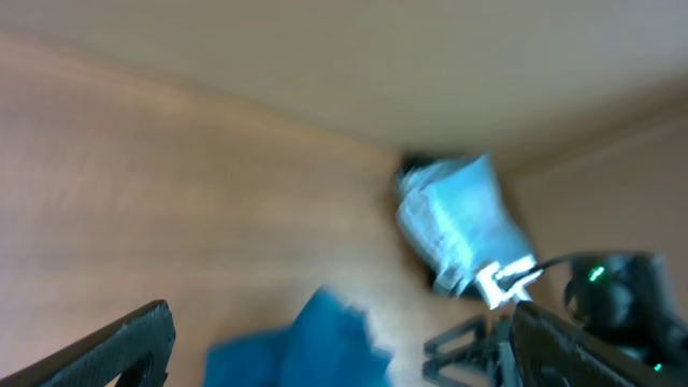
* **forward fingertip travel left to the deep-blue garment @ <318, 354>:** 158 millimetres
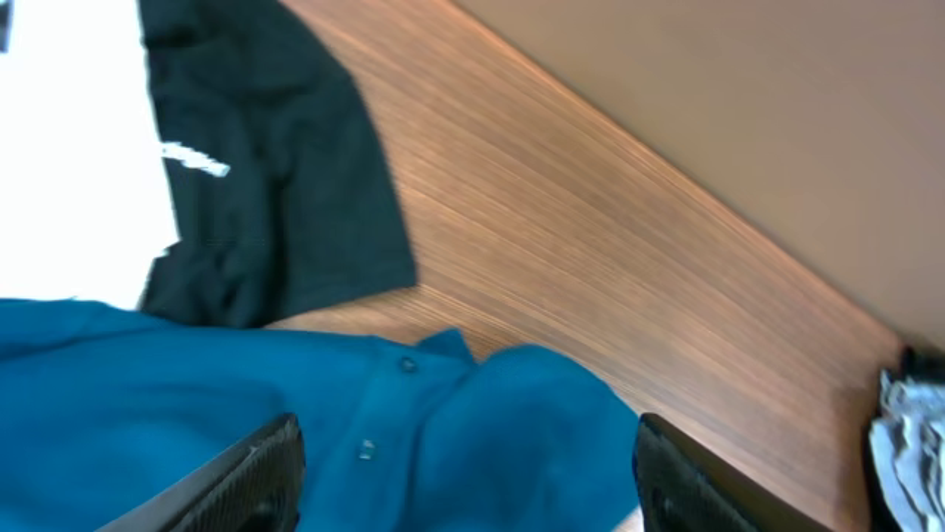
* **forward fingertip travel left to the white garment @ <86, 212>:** 202 millimetres
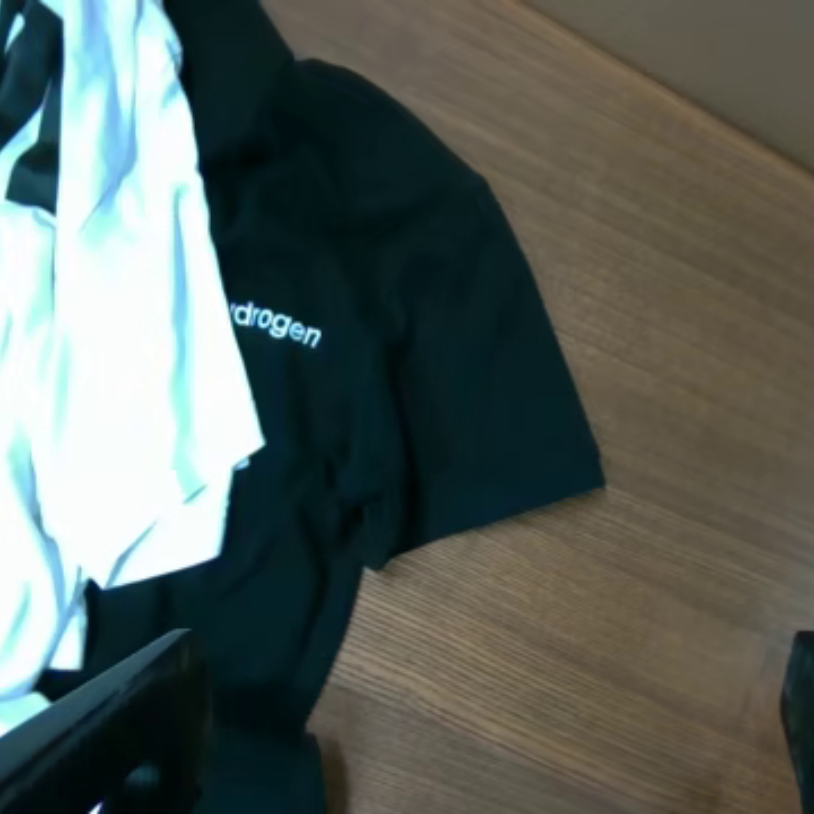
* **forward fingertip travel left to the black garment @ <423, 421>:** 250 millimetres
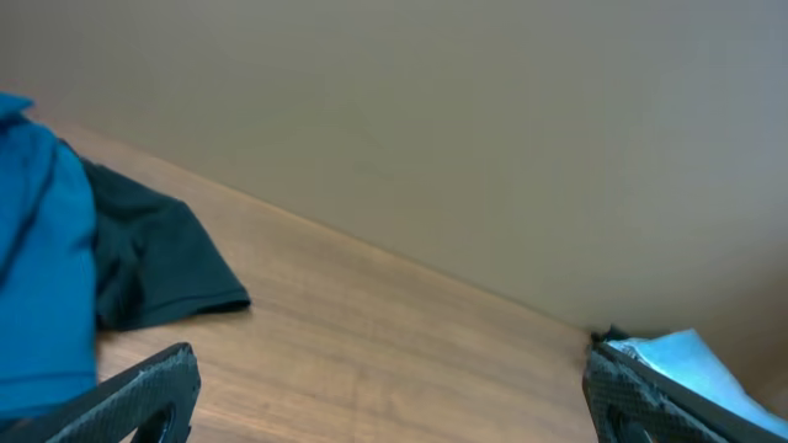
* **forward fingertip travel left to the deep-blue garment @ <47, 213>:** 253 millimetres
